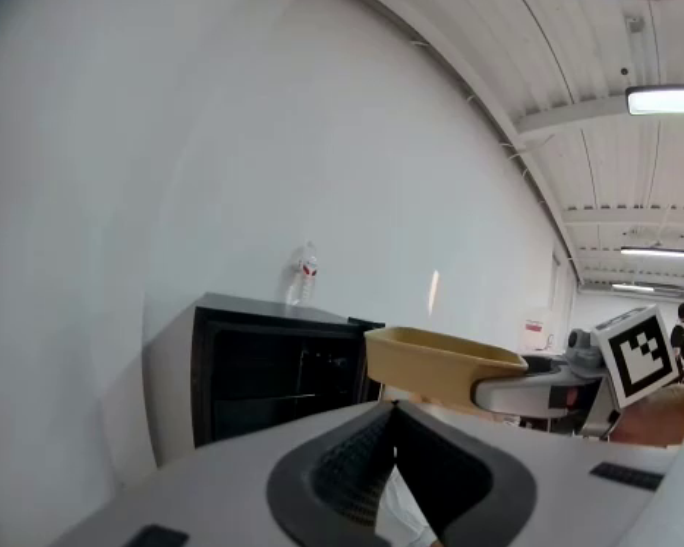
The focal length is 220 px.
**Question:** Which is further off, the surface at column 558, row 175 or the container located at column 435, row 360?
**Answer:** surface at column 558, row 175

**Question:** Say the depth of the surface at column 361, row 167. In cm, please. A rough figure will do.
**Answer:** 91

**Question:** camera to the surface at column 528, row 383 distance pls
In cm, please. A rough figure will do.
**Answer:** 12

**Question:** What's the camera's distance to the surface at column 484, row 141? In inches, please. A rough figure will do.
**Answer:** 56

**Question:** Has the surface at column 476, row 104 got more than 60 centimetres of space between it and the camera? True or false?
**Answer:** true

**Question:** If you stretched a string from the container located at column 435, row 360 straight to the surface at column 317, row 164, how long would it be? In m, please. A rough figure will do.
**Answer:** 0.84

